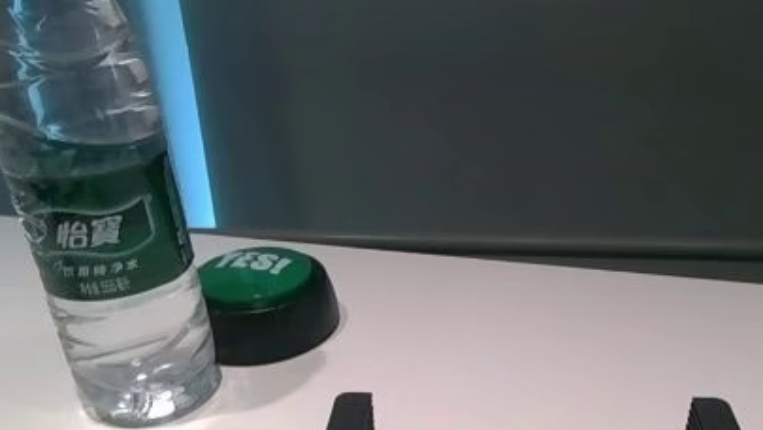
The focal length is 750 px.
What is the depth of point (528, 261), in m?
0.829
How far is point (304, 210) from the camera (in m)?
1.044
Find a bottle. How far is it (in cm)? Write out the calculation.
Pixel: (68, 104)
Opposite edges: (0, 162), (158, 112)
Size in pixels = sqrt((158 - 0)^2 + (162 - 112)^2) = 166 px
Actual size ≈ 6.2 cm
Depth = focal length * actual size / size in pixels = 750 * 6.2 / 166 = 28.0 cm
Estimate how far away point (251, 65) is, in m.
0.945
